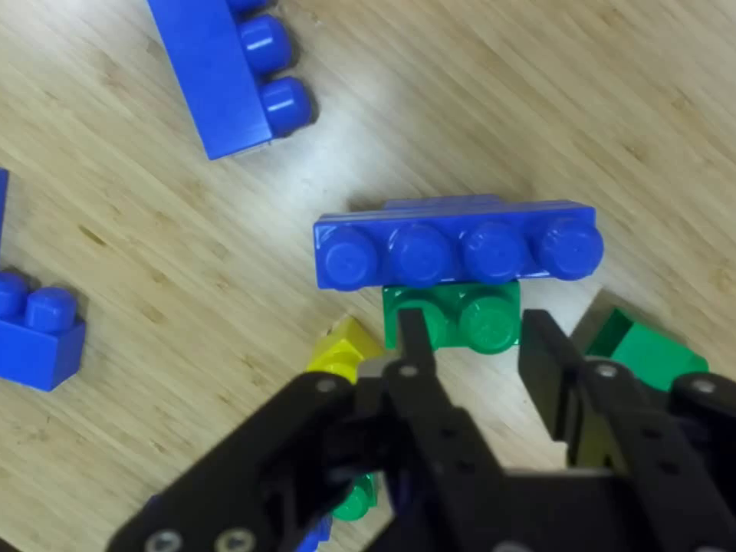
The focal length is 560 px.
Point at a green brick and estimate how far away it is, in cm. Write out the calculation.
Position in the image: (470, 309)
Edges: (451, 284), (453, 346)
Apparent span = √((453 - 451)² + (346 - 284)²) = 62 px
Actual span ≈ 2.8 cm
Distance from the camera = focal length · actual span / apparent span = 560 · 2.8 / 62 = 25.3 cm
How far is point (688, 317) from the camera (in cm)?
33.1
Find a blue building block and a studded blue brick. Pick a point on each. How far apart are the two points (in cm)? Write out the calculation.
Blue building block: at (228, 48), depth ≈ 27.6 cm
Studded blue brick: at (20, 328), depth ≈ 32.7 cm
Difference in the image plane ≈ 19.5 cm
Depth difference = 32.7 - 27.6 = 5.1 cm
Distance = √(difference in the image plane² + depth difference²) = √(19.5² + 5.1²) = 20.2 cm
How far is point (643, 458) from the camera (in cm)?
9.0
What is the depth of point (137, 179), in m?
0.330
